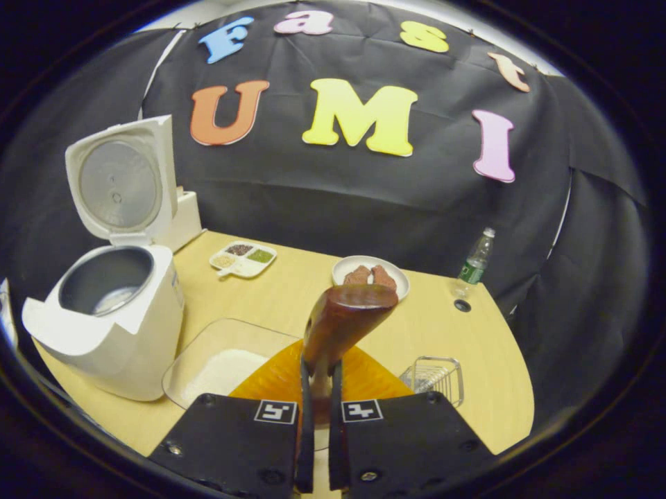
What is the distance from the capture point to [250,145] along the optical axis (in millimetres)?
639

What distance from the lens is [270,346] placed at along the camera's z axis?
1.073ft

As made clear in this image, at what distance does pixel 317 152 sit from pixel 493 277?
33.33 inches

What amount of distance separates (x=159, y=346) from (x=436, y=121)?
91.7cm

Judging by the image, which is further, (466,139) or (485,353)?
(466,139)

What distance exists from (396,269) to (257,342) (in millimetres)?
416

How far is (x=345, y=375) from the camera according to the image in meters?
0.095

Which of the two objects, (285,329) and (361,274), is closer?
(285,329)

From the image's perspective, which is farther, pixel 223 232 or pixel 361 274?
pixel 223 232

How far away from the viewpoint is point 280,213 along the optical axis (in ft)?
2.396

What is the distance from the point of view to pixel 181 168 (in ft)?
2.173

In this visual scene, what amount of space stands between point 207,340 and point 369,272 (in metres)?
0.432

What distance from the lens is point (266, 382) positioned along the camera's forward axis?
0.279 feet

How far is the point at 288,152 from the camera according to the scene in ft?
2.125

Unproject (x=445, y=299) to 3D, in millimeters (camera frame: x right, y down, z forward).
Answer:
(298, 146, 517)

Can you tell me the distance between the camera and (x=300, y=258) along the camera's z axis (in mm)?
633

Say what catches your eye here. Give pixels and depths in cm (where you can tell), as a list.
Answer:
- tabletop [482,360]: 32.0 cm
- rice cooker [107,326]

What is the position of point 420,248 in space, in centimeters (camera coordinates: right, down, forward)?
(29.8, -0.5, 72.1)
